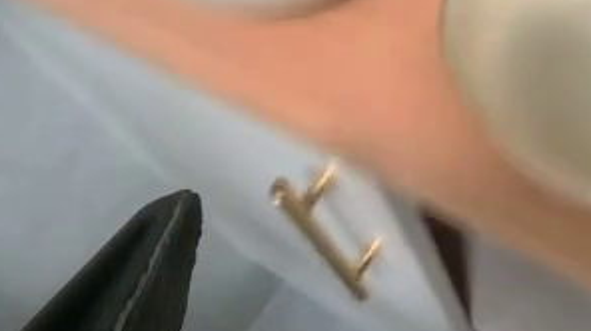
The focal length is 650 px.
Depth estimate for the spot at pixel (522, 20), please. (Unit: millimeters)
Approximately 221 mm.
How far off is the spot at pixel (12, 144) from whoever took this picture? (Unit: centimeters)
Somewhere near 65.0 cm.
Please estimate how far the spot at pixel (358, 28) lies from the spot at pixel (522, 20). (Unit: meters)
Around 0.064 m, point to point.
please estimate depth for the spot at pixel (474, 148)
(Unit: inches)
Roughly 8.3 in.
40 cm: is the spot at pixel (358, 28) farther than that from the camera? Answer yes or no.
no
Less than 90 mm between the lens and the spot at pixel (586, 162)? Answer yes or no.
no
